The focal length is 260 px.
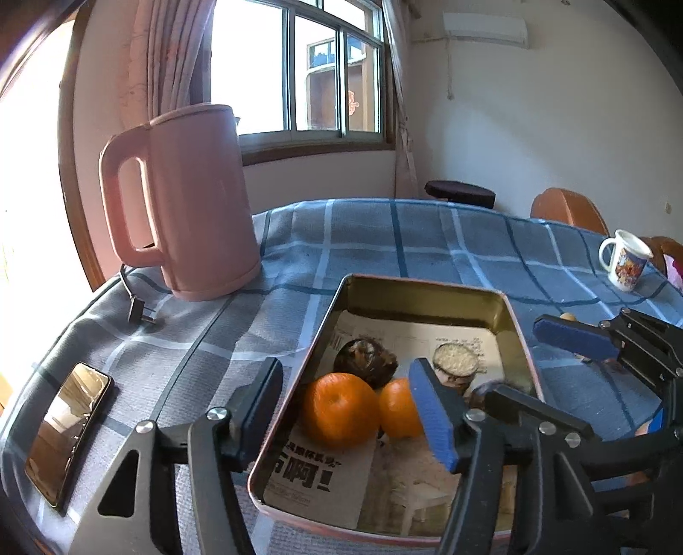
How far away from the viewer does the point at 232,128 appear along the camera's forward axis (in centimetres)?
24.5

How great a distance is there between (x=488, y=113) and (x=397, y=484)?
2.734 meters

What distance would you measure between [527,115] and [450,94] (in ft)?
2.535

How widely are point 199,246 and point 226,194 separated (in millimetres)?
67

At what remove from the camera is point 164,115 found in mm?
175

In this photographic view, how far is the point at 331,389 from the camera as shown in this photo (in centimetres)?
13.9

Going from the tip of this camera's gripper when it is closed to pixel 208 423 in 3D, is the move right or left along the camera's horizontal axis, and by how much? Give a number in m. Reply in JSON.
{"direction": "left", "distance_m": 0.043}

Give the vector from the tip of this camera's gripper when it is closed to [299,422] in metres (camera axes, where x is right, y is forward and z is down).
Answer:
(-0.028, 0.018, 0.045)

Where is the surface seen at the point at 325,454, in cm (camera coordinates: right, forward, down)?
(-1.1, 13.9, 9.8)

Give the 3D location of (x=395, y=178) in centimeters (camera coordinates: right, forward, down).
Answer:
(50.3, 232.7, -111.8)

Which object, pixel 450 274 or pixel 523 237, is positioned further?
pixel 523 237

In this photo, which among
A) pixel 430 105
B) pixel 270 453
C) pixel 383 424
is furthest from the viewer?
pixel 430 105

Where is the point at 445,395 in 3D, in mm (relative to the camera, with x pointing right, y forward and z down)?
(37, 85, 36)

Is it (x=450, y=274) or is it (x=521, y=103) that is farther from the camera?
(x=521, y=103)

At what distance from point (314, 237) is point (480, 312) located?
0.256 m

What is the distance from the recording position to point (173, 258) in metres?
0.261

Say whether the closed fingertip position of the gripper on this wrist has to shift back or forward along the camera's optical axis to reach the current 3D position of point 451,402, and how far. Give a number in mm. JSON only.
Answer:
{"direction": "back", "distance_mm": 49}

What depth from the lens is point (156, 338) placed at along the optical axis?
0.735 ft

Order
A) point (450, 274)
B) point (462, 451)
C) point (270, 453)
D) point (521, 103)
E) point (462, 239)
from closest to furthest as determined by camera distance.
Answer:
point (462, 451) < point (270, 453) < point (450, 274) < point (462, 239) < point (521, 103)

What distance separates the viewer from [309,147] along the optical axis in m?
1.322

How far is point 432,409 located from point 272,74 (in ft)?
5.232

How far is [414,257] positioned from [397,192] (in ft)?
7.492

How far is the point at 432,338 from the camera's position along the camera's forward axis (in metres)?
0.227

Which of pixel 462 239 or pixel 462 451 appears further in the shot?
pixel 462 239

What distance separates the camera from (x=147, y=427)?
0.198 ft

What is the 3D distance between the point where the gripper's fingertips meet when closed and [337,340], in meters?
0.090

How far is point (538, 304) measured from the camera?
26.3 cm
